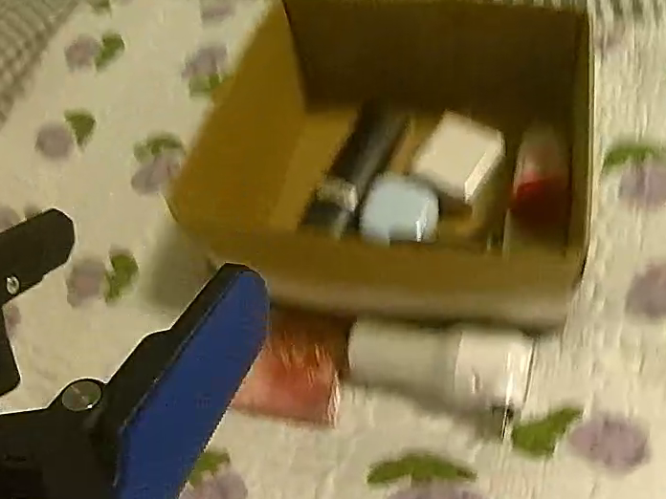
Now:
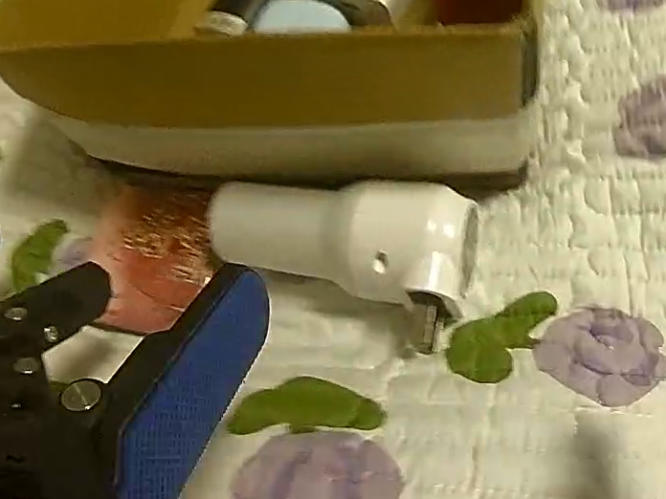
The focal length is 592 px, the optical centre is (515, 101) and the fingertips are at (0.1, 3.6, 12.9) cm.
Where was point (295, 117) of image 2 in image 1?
[422, 288]
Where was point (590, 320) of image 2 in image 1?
[603, 422]
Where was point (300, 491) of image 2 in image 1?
out of view
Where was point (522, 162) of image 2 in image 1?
[564, 317]
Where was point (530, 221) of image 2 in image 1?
[566, 356]
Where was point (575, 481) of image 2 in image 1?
out of view
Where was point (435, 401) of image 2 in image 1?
[507, 467]
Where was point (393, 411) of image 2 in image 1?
[481, 472]
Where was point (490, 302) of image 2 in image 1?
[539, 407]
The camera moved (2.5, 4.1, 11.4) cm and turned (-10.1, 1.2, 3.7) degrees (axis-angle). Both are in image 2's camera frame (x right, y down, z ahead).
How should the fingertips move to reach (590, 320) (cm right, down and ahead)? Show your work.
Match in image 1: (603, 422)
Lens distortion: too large to triangulate
Depth ≈ 19.2 cm
Right of the camera ≈ 2.6 cm
Down from the camera ≈ 7.5 cm
From the fingertips = (right, down, depth) - fingertips = (2.6, 7.5, 19.2) - (0.1, 3.6, 12.9) = (2.5, 3.9, 6.3) cm
Between the fingers? no
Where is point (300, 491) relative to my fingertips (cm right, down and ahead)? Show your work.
Match in image 1: out of view, so can't triangulate
Depth ≈ 13.1 cm
Right of the camera ≈ -6.0 cm
Down from the camera ≈ 11.0 cm
From the fingertips = (right, down, depth) - fingertips = (-6.0, 11.0, 13.1) - (0.1, 3.6, 12.9) = (-6.1, 7.4, 0.2) cm
Between the fingers? no
